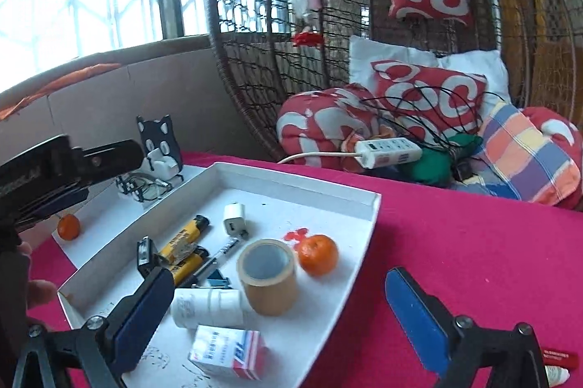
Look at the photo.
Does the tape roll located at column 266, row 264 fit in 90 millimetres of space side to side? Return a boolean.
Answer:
True
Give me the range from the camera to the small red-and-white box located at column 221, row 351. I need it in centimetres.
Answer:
15.1 centimetres from the camera.
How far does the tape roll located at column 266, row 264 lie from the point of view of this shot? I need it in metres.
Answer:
Its depth is about 0.205 metres.
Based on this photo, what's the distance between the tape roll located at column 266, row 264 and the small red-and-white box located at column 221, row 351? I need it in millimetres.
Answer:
Roughly 82 millimetres.
